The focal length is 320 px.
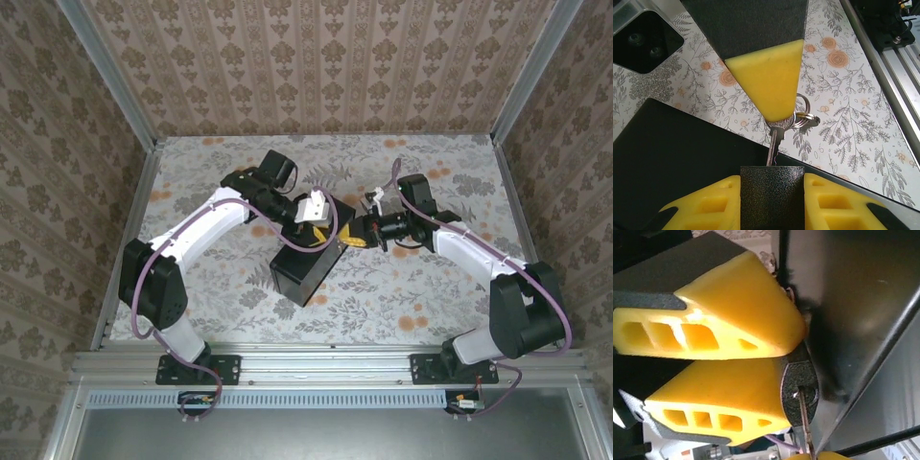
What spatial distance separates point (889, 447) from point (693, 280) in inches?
18.92

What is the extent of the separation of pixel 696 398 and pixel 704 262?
5.4cm

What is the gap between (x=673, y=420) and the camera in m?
0.140

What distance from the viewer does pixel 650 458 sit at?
1.395ft

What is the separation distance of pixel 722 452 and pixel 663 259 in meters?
1.065

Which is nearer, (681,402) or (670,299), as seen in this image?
(670,299)

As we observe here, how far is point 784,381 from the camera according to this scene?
0.341 feet

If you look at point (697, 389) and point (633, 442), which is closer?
point (697, 389)

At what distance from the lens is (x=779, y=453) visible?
1.470 m

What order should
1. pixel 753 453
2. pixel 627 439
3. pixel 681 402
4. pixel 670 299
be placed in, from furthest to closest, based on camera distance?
pixel 753 453, pixel 627 439, pixel 681 402, pixel 670 299

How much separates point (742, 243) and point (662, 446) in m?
0.453

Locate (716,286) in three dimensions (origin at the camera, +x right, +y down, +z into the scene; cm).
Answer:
(-1.5, -1.8, 10.2)

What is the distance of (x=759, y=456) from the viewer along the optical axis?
145.4 cm

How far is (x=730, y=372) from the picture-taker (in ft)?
0.465

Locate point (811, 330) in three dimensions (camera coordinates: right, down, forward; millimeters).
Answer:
(17, -5, 123)

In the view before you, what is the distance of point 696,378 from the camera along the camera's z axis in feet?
0.467

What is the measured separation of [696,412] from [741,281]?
60mm

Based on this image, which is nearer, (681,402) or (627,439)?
(681,402)

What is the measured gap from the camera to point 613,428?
0.424m

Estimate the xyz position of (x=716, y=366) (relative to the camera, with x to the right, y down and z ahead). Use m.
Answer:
(-0.022, 0.009, 0.147)

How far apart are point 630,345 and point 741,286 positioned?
45 mm

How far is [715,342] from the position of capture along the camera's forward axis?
0.109m

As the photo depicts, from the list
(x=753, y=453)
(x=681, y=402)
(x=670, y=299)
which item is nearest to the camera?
(x=670, y=299)
